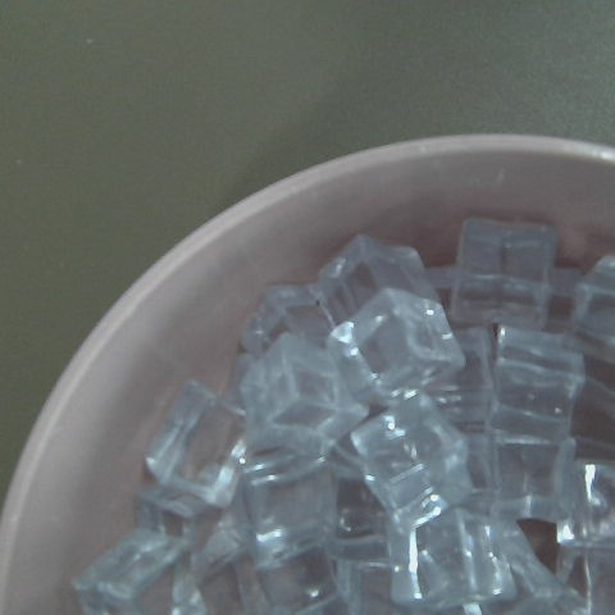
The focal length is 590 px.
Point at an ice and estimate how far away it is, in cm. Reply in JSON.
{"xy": [397, 345], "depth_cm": 14.7}
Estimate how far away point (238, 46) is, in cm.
22.4
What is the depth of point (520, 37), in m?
0.220
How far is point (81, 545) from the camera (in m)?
0.132
